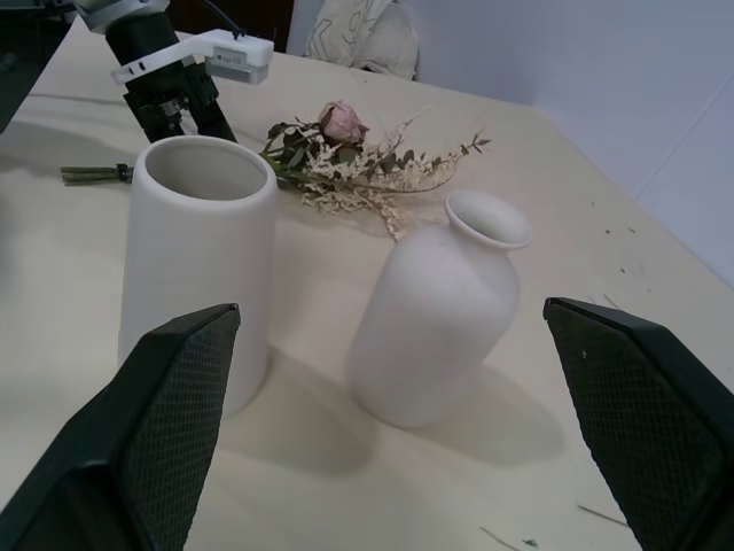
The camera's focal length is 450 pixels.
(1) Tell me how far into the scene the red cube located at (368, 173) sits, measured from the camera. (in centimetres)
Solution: not found
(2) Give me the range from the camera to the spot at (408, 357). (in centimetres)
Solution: 23.7
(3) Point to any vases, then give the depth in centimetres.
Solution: (197, 265), 18.5 centimeters
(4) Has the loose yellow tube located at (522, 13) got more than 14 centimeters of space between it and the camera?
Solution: no loose yellow tube visible
